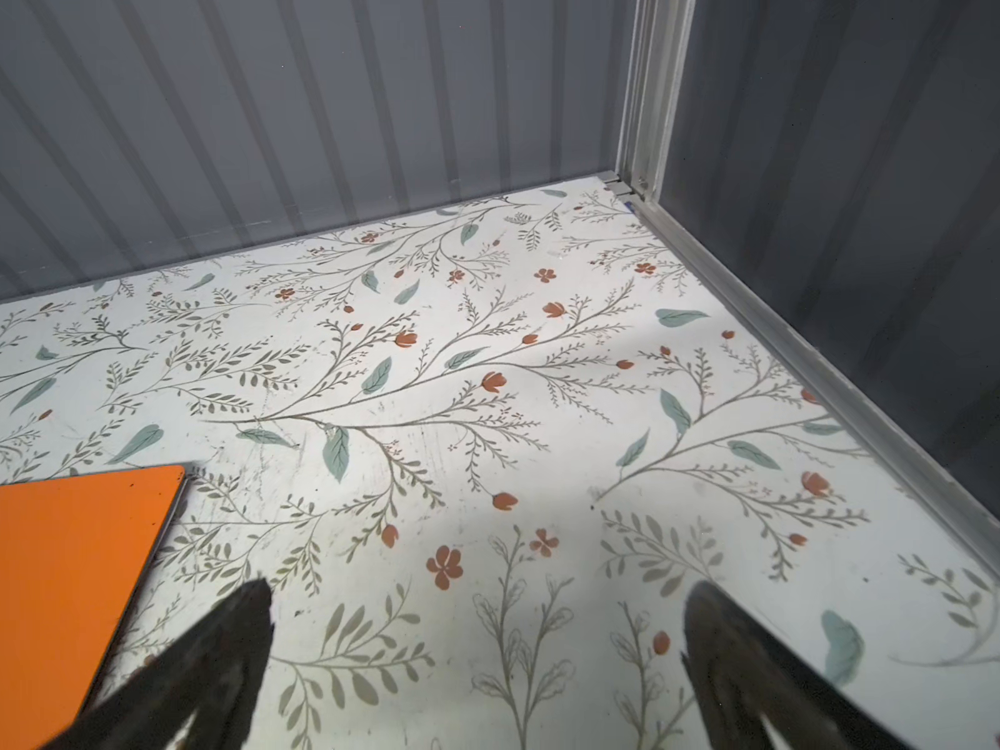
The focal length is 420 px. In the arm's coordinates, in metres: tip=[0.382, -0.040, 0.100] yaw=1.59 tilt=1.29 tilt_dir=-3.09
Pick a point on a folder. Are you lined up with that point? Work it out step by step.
Folder: pixel (17, 585)
Going straight down, the gripper lands at: (497, 701)
Gap right in the image: about -0.224 m
Gap up in the image: about 0.045 m
Image right, in the arm's axes = (cos(yaw), sin(yaw)) = (cos(1.59), sin(1.59)) = (-0.019, 1.000)
Image up, in the arm's axes = (-sin(yaw), cos(yaw)) = (-1.000, -0.019)
Move = gap right * image right + gap up * image up = -0.224 * (-0.019, 1.000) + 0.045 * (-1.000, -0.019) = (-0.041, -0.225) m
Target = tip + move = (0.382, -0.040) + (-0.041, -0.225) = (0.341, -0.265) m
Distance to move = sqrt((-0.041)^2 + (-0.225)^2) = 0.229 m
Lined up (within 0.02 m)? 0.229 >= 0.02, so no
